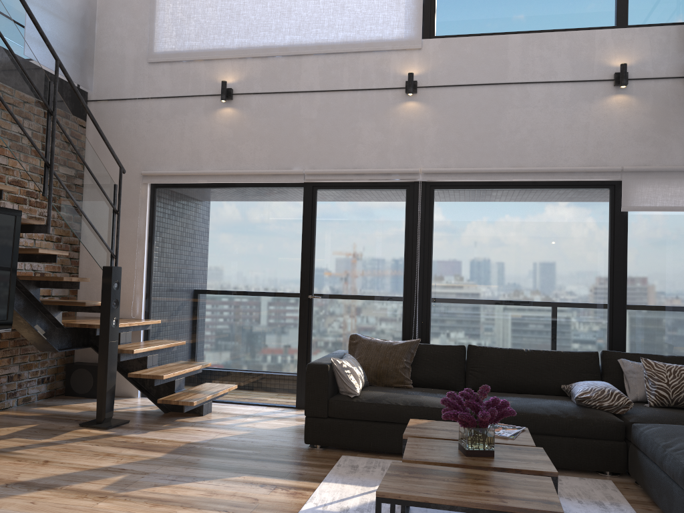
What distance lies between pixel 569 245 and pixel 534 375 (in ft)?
4.05

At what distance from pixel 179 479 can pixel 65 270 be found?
3085 mm

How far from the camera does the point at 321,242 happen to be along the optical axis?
5384 millimetres

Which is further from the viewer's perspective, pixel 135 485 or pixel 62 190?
pixel 62 190

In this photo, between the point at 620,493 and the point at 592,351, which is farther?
the point at 592,351

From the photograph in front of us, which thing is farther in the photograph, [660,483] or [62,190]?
[62,190]

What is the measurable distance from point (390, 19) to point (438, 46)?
1.65 ft

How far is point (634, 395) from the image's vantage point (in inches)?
159

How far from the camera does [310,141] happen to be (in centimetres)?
536

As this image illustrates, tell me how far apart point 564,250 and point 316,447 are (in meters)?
2.62

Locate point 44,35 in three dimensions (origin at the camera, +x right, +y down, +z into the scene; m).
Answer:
(-1.91, -1.48, 3.81)

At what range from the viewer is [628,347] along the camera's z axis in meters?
4.81

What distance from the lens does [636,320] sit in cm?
481

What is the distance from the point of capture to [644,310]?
4.80 m

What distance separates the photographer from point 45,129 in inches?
154

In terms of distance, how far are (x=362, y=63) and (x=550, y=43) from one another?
1.60 m

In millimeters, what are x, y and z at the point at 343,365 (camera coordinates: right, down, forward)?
(11, 688, 4071)

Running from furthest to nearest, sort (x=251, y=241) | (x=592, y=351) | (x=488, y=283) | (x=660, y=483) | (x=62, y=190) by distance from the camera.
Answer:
(x=251, y=241) > (x=488, y=283) > (x=592, y=351) > (x=62, y=190) > (x=660, y=483)

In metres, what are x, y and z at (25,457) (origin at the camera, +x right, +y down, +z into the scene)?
(-1.93, 1.17, 3.60)

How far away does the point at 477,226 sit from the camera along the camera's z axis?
5106mm

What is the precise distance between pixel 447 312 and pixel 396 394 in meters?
1.29

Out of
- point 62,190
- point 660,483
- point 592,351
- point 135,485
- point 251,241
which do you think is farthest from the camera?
point 251,241

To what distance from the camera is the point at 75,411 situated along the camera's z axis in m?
4.91
